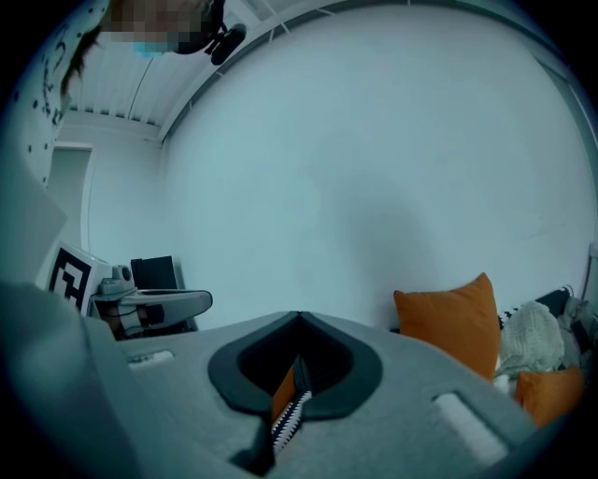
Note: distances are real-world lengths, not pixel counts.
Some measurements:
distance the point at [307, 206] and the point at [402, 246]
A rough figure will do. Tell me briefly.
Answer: approx 350 millimetres
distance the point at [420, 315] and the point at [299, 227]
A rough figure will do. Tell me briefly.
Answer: approx 465 millimetres
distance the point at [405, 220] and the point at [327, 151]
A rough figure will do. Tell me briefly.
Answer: approx 358 millimetres
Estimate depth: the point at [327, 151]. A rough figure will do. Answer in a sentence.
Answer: The depth is 461 millimetres.
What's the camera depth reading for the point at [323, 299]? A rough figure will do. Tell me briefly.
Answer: Close to 515 millimetres.
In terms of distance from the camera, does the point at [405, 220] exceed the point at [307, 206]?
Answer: No
